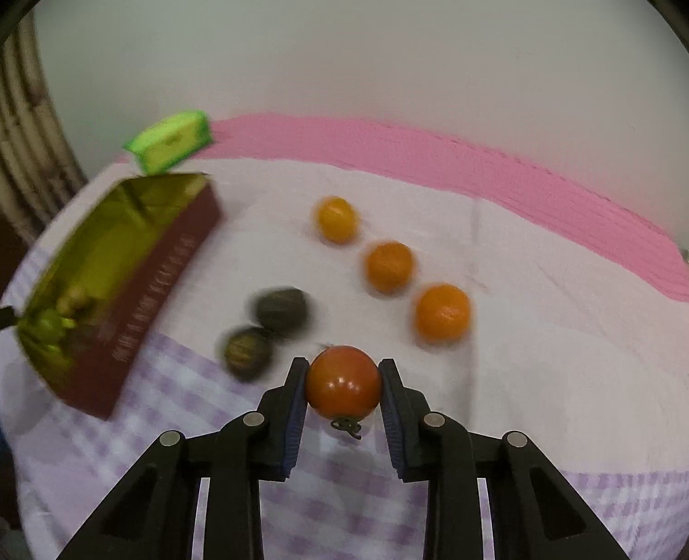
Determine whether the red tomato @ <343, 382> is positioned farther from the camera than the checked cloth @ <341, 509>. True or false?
False.

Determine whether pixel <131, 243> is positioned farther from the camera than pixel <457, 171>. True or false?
False.

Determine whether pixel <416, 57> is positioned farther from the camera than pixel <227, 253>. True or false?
True.

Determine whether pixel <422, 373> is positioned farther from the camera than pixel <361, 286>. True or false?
False.

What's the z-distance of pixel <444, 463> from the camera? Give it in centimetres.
5.6

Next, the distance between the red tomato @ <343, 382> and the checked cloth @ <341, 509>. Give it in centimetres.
9.4

